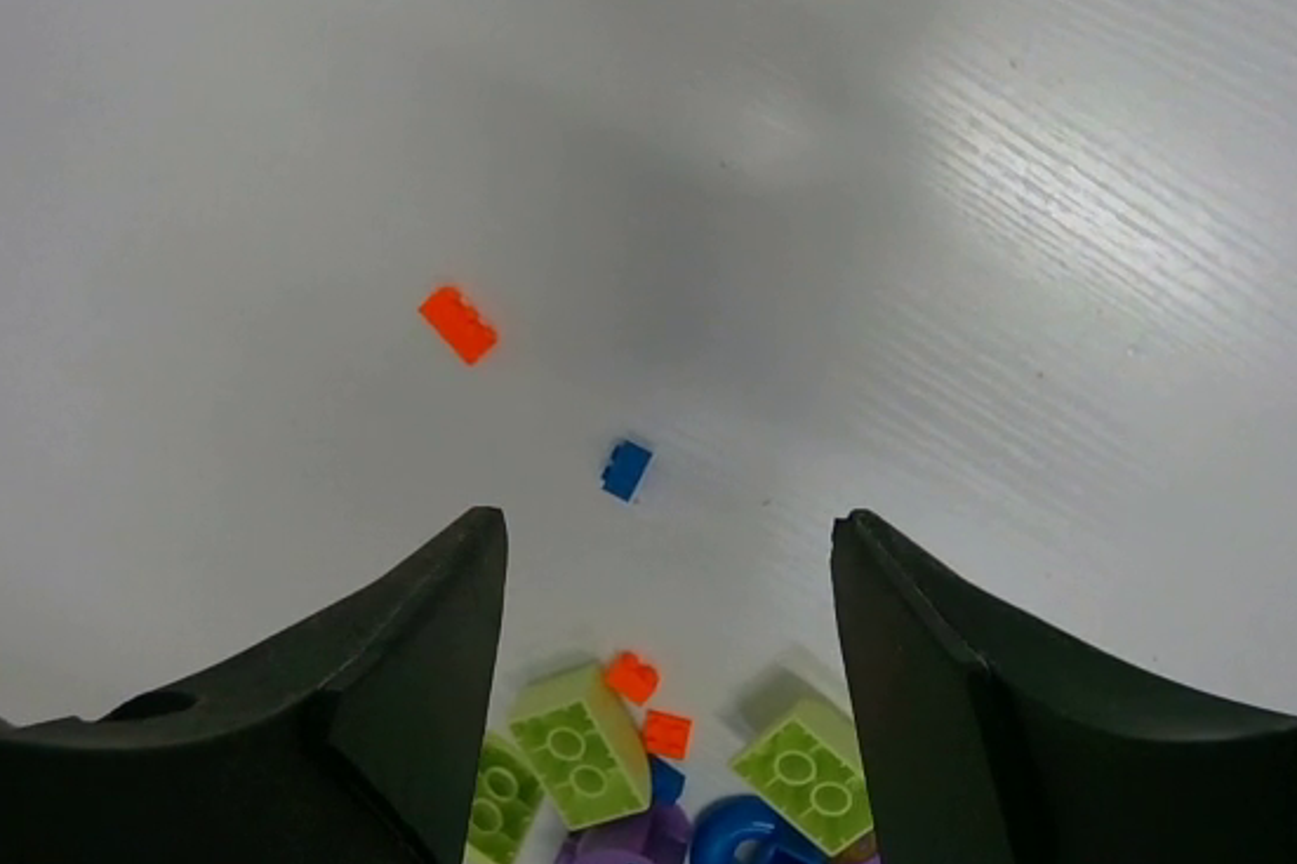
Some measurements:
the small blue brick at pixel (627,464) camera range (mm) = 290
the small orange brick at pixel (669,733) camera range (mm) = 322
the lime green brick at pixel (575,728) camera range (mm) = 307
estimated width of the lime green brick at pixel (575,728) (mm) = 36
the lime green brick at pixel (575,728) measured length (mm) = 52
